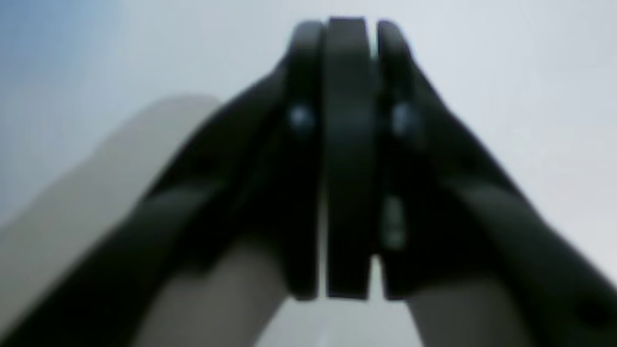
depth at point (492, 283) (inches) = 2.7
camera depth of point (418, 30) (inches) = 6.9
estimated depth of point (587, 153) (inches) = 7.1
